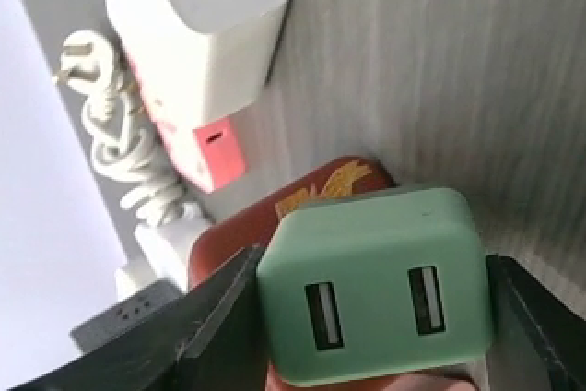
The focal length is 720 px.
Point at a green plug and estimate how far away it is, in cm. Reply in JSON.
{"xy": [371, 266], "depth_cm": 12.2}
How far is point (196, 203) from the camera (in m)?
0.405
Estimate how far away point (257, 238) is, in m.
0.187
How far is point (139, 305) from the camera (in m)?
0.403
